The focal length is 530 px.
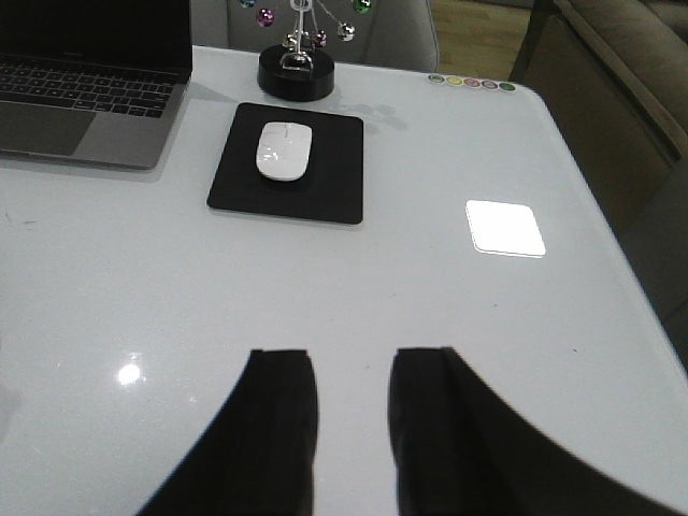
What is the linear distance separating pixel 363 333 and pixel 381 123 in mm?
340

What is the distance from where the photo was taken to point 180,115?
0.653m

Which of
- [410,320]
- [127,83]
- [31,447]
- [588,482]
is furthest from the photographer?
[127,83]

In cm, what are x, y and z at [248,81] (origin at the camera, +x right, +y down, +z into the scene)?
(-12.7, -22.6, 73.2)

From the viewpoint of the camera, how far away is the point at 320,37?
71.4 centimetres

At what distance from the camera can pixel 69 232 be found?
49.8 centimetres

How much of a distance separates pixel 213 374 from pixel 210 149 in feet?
0.965

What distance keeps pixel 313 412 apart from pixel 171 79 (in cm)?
67.3

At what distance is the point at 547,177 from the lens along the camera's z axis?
0.659 metres

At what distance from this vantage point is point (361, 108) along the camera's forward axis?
0.720 metres

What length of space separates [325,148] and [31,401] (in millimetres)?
400

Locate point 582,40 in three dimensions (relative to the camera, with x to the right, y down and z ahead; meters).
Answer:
(0.608, -0.517, 1.346)

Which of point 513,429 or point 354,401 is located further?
point 354,401

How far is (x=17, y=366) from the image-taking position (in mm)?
399

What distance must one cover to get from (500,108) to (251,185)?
402 mm

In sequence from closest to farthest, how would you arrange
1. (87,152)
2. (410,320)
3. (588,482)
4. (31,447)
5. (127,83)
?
(588,482) < (31,447) < (410,320) < (87,152) < (127,83)

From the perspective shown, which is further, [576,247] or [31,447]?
[576,247]

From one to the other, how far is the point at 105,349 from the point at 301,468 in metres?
0.389

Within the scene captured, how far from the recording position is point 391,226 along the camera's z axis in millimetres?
561

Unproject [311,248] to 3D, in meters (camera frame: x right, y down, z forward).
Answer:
(-0.029, 0.003, 0.523)

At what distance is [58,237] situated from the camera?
0.492m

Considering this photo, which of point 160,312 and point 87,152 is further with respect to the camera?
point 87,152

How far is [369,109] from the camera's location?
2.370 ft
